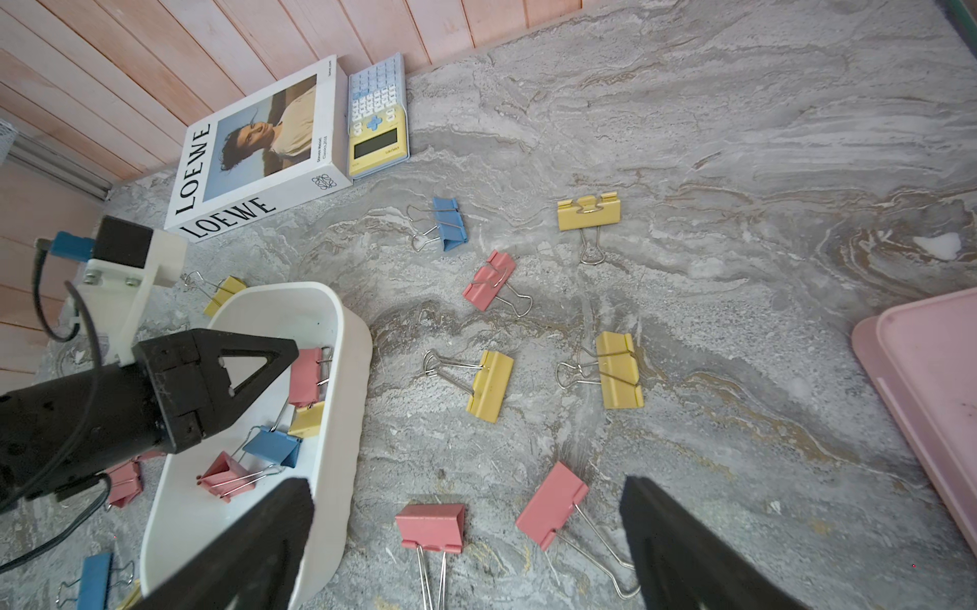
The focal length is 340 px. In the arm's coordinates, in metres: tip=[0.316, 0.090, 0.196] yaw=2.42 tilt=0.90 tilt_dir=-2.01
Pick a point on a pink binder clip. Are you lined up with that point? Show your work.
Pink binder clip: pixel (493, 274)
Where the gripper would land, going straight down: (550, 469)
Error right in the image ≈ -0.035 m
Error up in the image ≈ 0.143 m
Image right, in the arm's axes = (cos(yaw), sin(yaw)) = (cos(2.42), sin(2.42)) = (-0.751, 0.661)
Image up, in the arm's axes = (-sin(yaw), cos(yaw)) = (-0.661, -0.751)
Move = error right × image right + error up × image up = -0.035 × (-0.751, 0.661) + 0.143 × (-0.661, -0.751) = (-0.068, -0.131) m
Target = tip + move = (0.316, 0.090) + (-0.068, -0.131) = (0.248, -0.041) m
Distance to move = √((-0.068)² + (-0.131)²) = 0.148 m
Lined up (within 0.02 m)? 0.148 ≥ 0.02, so no
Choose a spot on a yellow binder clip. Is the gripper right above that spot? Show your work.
Yellow binder clip: pixel (486, 392)
Where the gripper would land, going straight down: (550, 469)
Error right in the image ≈ -0.045 m
Error up in the image ≈ 0.051 m
Image right, in the arm's axes = (cos(yaw), sin(yaw)) = (cos(2.42), sin(2.42)) = (-0.751, 0.661)
Image up, in the arm's axes = (-sin(yaw), cos(yaw)) = (-0.661, -0.751)
Move = error right × image right + error up × image up = -0.045 × (-0.751, 0.661) + 0.051 × (-0.661, -0.751) = (0.000, -0.068) m
Target = tip + move = (0.316, 0.090) + (0.000, -0.068) = (0.316, 0.022) m
Distance to move = √(0.000² + (-0.068)²) = 0.068 m
Lined up (within 0.02 m)? 0.068 ≥ 0.02, so no
